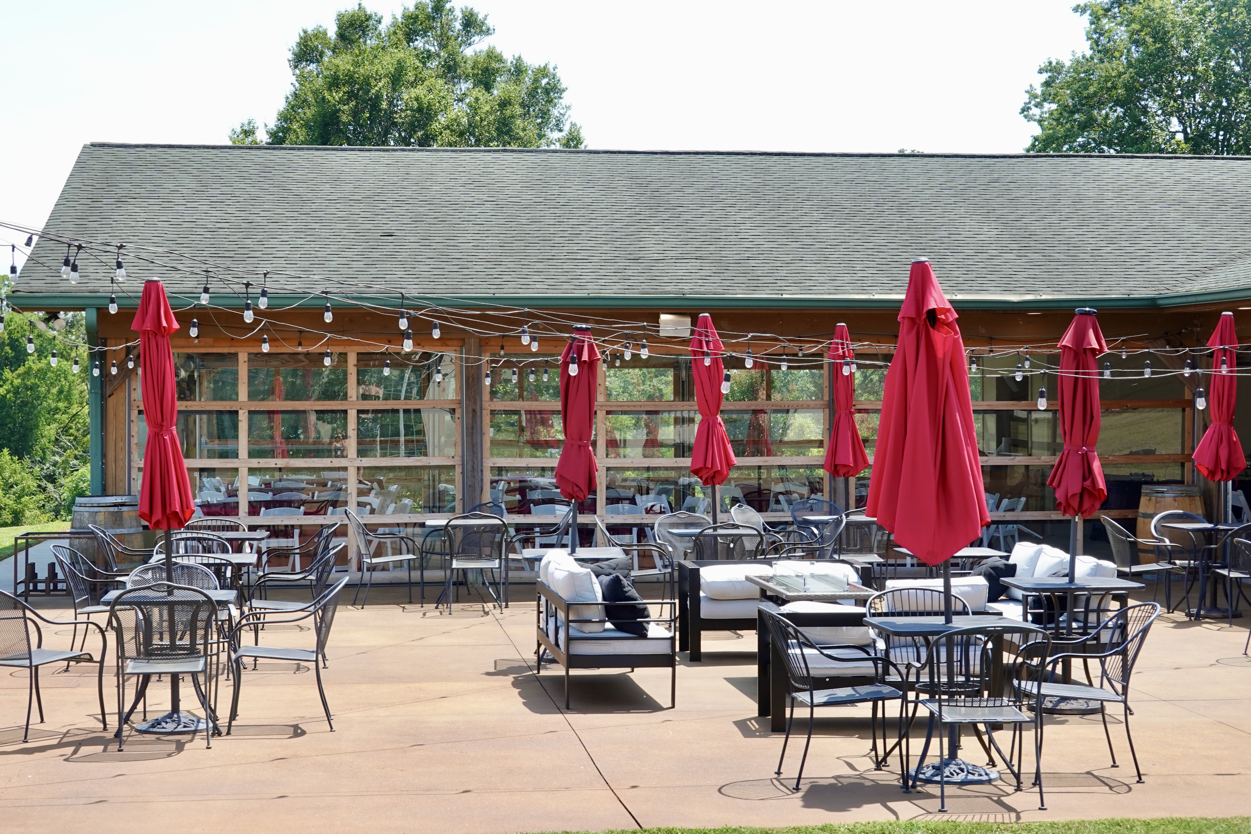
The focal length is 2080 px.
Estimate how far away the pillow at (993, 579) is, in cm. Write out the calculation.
Endpoints: (994, 557), (994, 602)
Real size ≈ 31.3 cm
Size in pixels = 602 - 557 = 45 px
Distance from the camera = focal length · real size / size in pixels = 2080 · 31.3 / 45 = 1446.8 cm
